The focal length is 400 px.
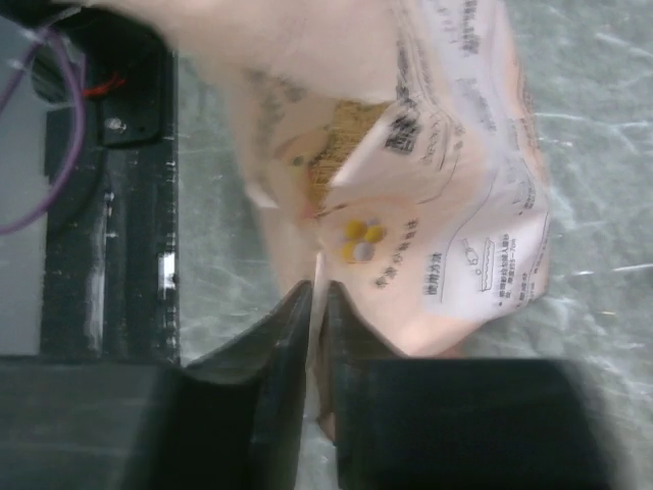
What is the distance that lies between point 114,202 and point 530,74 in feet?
1.205

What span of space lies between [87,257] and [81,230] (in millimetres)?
26

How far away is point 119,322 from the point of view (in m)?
0.322

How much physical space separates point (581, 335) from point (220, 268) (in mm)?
272

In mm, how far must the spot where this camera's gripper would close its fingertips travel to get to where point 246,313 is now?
180

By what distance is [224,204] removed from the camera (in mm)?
336

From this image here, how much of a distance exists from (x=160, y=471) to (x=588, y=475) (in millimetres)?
38

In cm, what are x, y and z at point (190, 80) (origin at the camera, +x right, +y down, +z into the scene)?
(-13.3, -15.0, 36.8)

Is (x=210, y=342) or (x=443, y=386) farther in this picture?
(x=210, y=342)

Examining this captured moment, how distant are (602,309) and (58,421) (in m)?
0.330

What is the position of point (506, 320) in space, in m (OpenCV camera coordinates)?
(0.124, 0.056, 0.288)

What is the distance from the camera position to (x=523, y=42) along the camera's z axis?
334 millimetres

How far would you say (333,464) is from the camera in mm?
281

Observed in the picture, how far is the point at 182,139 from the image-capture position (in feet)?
1.166

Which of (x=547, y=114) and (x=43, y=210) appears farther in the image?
(x=43, y=210)

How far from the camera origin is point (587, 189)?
30.1 cm

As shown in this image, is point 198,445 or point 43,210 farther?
point 43,210

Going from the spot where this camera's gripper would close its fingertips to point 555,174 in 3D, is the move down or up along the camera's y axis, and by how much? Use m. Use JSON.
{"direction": "up", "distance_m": 0.071}

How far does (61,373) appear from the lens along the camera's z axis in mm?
33

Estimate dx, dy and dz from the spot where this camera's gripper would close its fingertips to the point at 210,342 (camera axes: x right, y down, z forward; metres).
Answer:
(-0.091, 0.059, 0.163)

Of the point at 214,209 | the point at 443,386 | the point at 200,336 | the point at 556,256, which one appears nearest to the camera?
the point at 443,386

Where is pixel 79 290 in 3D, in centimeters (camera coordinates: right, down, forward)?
(-21.2, 4.0, 33.1)

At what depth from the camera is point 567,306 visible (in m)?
0.285

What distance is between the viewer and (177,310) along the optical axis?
0.321 m

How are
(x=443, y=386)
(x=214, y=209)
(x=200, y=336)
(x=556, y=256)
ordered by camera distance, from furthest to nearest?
(x=214, y=209)
(x=200, y=336)
(x=556, y=256)
(x=443, y=386)

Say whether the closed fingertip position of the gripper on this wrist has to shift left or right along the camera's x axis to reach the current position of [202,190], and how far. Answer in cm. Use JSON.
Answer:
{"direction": "left", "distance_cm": 10.7}

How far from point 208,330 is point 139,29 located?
27.0 cm
